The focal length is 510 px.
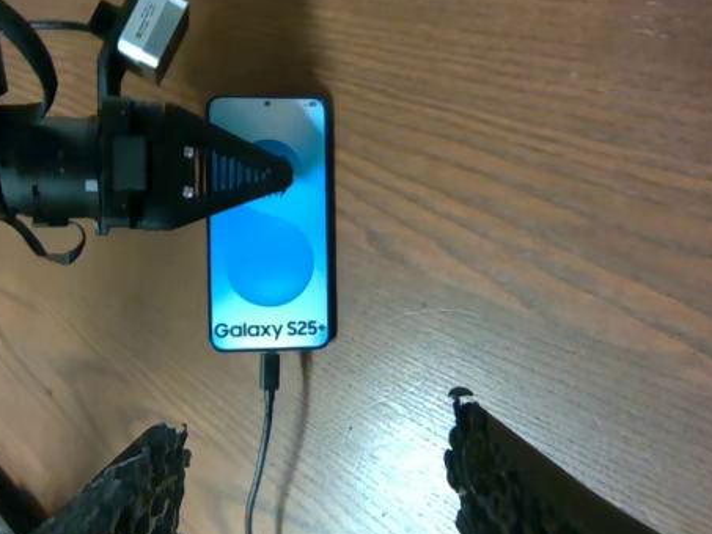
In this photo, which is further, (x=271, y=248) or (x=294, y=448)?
(x=294, y=448)

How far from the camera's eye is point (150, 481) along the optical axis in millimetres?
77

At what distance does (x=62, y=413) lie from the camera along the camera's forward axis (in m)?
0.467

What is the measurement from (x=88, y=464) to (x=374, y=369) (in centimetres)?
31.7

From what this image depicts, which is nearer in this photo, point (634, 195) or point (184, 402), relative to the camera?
point (634, 195)

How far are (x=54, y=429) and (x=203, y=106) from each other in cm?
35.3

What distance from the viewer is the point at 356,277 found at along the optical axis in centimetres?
31.6

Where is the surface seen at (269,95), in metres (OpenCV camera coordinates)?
(-0.060, -0.118, 0.347)

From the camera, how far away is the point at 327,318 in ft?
1.035

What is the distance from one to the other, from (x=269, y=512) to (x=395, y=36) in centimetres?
32.1

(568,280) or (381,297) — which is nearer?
(568,280)

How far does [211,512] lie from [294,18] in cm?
36.1

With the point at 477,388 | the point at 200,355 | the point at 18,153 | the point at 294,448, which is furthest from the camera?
the point at 200,355

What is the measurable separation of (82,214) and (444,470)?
0.794 feet

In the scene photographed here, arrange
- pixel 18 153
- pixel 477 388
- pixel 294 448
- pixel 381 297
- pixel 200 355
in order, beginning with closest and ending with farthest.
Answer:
pixel 18 153 → pixel 477 388 → pixel 381 297 → pixel 294 448 → pixel 200 355

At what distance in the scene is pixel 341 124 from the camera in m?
0.321

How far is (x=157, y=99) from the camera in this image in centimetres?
40.0

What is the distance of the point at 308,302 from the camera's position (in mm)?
314

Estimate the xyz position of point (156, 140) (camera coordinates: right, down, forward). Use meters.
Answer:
(-0.101, -0.064, 0.248)

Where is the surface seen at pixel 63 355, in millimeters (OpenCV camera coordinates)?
(-284, 87, 465)

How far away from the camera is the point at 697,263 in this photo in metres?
0.239

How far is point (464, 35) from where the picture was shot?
0.285 m

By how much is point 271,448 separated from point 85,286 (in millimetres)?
242
